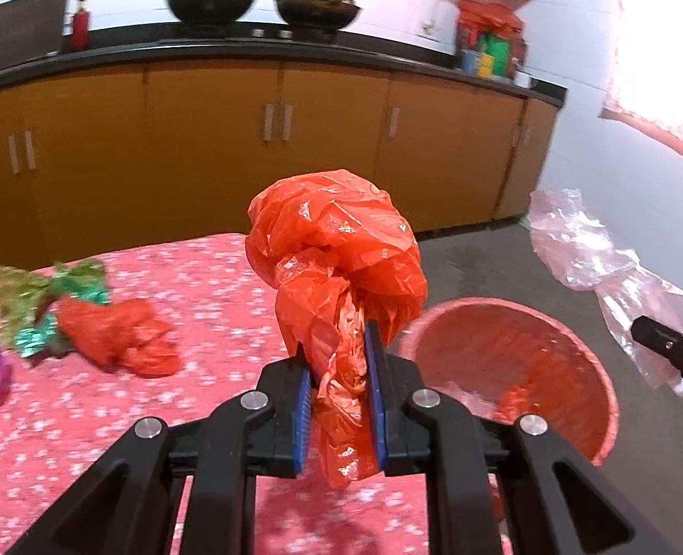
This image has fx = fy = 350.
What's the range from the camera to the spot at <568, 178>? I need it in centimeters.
about 157 centimeters

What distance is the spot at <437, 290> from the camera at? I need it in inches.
about 51 inches

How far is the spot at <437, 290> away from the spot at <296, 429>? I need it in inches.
about 51 inches

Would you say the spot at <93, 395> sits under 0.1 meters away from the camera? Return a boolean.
false

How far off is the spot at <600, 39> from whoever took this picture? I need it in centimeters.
about 111 centimeters

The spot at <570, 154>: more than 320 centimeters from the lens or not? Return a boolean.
false

